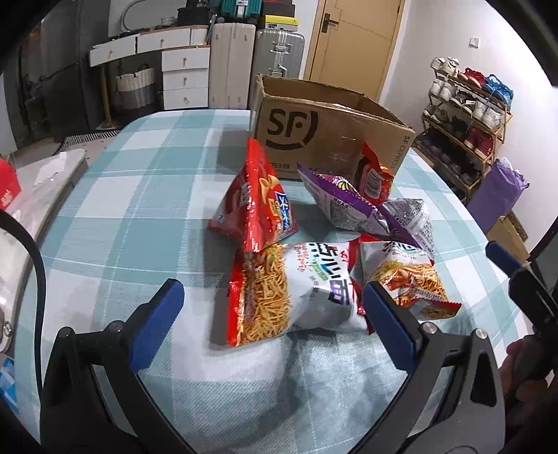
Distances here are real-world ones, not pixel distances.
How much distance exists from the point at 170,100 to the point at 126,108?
1.463ft

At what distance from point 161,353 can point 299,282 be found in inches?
5.51

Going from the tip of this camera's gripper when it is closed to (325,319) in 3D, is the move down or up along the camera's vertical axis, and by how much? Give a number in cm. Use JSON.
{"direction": "down", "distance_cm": 4.5}

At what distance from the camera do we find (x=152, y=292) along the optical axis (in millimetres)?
185

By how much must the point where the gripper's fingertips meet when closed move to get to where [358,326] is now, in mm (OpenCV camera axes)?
(72, 52, 22)

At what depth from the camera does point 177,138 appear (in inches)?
15.58

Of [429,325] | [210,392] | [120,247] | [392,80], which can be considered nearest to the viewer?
[429,325]

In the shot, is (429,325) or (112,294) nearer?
(429,325)

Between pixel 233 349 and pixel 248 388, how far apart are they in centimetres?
3.9

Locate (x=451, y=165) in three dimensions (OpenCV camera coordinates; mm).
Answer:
(1621, -499, 1389)

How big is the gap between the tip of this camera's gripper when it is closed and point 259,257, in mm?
39

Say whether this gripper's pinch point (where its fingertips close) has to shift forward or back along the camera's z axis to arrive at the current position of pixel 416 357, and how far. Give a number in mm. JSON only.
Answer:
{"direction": "back", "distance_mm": 78}

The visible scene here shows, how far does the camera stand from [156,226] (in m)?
0.24

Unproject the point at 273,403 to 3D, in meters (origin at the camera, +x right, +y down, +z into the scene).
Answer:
(0.002, 0.154, 0.134)

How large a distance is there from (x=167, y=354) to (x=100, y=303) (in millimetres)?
97

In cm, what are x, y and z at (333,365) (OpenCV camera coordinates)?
(5.8, 13.6, 16.2)

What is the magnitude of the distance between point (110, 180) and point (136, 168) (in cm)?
5.2

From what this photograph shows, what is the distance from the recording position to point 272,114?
0.25 metres

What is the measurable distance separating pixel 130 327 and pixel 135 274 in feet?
0.54

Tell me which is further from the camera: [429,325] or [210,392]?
[210,392]

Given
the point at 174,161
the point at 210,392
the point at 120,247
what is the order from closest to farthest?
1. the point at 210,392
2. the point at 120,247
3. the point at 174,161

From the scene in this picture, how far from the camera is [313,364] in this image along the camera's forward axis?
16.3 cm

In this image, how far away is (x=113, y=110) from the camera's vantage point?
150.3 cm

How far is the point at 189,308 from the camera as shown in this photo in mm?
183

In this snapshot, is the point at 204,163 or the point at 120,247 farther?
the point at 204,163

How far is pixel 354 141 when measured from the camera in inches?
11.06

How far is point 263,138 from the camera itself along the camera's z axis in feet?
0.92
